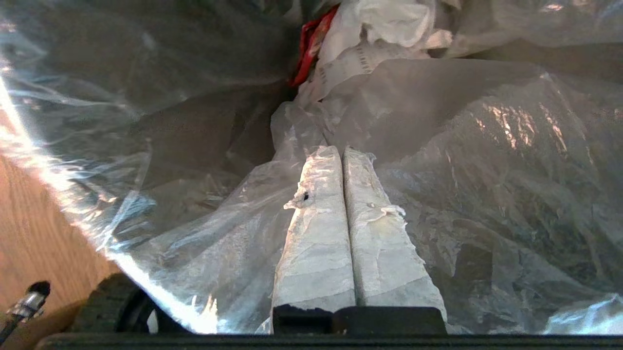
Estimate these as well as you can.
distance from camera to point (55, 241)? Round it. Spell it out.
fifty centimetres
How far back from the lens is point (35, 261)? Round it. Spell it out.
fifty-one centimetres
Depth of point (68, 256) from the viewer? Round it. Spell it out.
fifty-one centimetres
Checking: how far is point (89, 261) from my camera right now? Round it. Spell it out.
fifty-two centimetres
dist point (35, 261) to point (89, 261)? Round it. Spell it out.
nine centimetres
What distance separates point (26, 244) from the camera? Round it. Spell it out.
fifty centimetres
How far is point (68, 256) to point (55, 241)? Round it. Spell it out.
three centimetres
